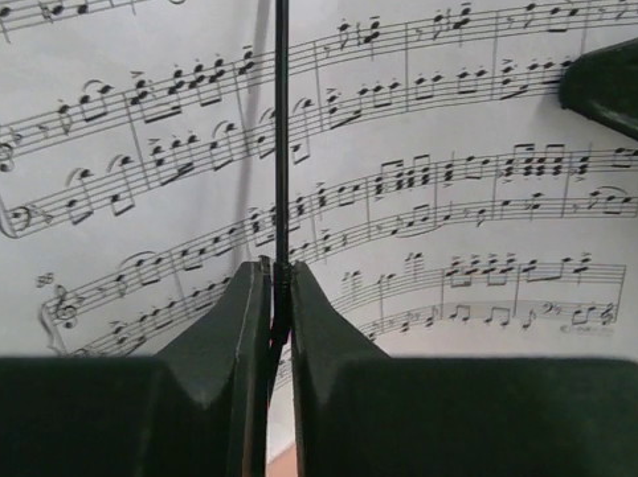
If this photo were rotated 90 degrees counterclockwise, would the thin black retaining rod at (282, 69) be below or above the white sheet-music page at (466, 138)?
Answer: below
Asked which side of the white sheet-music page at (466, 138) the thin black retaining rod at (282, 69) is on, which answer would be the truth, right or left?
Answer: left
